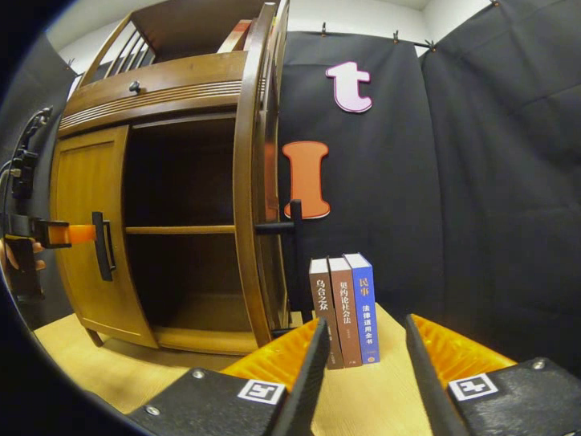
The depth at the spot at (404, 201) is 0.932 m.
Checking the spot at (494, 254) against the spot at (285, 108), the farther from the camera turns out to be the spot at (285, 108).
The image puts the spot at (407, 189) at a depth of 0.933 m.
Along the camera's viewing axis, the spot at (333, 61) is 0.976 m out.
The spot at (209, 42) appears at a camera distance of 0.788 m.
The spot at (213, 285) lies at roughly 0.865 m from the camera.
